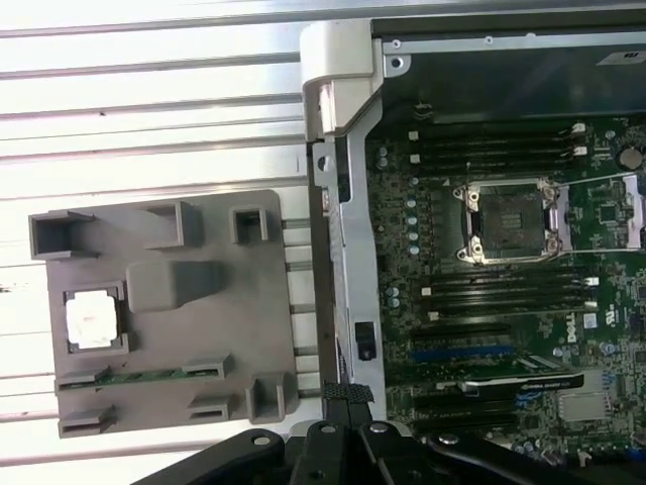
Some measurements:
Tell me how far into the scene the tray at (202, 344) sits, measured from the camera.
Around 0.364 meters.
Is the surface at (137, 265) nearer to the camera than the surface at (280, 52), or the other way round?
The surface at (137, 265).
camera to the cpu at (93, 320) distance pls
Around 0.348 meters.
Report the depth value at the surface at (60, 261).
Around 0.362 meters.
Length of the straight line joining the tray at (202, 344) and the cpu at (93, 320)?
Around 0.096 meters.
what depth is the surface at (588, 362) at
Around 0.361 meters.
